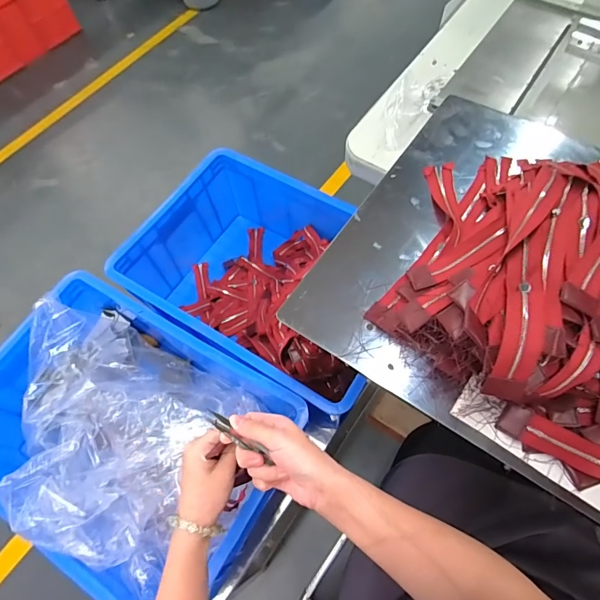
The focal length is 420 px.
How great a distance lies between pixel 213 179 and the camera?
92.4 cm

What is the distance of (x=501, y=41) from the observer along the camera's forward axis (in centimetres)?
74.3

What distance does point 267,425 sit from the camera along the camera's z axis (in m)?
0.413

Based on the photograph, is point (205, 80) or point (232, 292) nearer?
point (232, 292)

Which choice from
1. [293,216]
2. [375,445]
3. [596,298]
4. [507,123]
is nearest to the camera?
[596,298]

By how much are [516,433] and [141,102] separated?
228.3cm

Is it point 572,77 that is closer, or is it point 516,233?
point 516,233

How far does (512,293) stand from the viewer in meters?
0.383

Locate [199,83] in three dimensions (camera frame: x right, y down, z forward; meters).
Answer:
(-0.507, -1.088, 2.142)

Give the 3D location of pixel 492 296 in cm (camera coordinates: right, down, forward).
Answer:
(18.1, -0.3, 38.9)

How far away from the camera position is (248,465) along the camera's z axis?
1.340 ft

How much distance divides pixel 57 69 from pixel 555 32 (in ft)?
7.594

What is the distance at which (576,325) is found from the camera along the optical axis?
0.375 metres

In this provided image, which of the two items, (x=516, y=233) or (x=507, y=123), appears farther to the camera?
(x=507, y=123)

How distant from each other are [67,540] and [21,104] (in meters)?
2.294

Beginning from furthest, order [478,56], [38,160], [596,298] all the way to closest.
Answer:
1. [38,160]
2. [478,56]
3. [596,298]

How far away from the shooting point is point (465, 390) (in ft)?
1.444

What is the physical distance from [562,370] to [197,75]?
2286 millimetres

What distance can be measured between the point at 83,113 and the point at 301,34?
117.3 centimetres

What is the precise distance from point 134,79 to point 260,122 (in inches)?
29.76

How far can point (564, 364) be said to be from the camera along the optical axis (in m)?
0.370

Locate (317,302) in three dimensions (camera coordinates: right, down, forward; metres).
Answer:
(0.022, 0.004, 0.511)

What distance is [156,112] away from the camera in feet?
6.905
